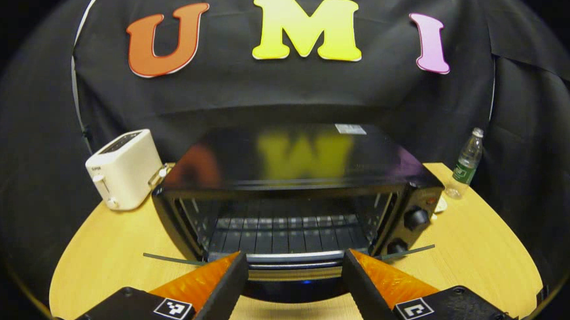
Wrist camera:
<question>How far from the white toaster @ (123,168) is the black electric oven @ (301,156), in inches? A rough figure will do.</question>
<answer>16 in</answer>
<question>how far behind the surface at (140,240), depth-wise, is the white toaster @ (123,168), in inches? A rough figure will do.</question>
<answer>2 in</answer>
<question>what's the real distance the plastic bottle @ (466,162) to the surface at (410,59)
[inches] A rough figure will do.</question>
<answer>17 in</answer>
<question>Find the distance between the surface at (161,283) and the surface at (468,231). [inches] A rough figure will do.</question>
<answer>23 in</answer>
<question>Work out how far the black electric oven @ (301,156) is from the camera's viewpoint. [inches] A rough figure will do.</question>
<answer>9 in</answer>
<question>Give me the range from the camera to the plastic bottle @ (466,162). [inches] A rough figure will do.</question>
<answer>14 in</answer>
